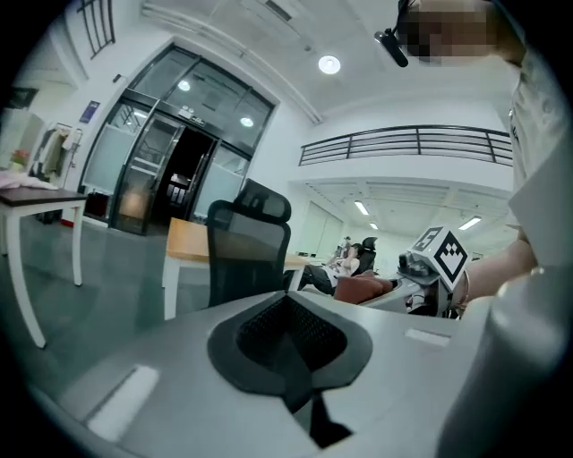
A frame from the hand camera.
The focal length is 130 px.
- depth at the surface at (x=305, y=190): 4.38 m
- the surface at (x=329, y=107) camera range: 3.26 m
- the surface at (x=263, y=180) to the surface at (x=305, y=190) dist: 1.63 m
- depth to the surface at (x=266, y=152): 3.18 m
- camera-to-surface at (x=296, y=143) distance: 3.74 m
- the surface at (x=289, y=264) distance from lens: 0.86 m
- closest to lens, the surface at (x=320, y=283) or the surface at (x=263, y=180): the surface at (x=320, y=283)
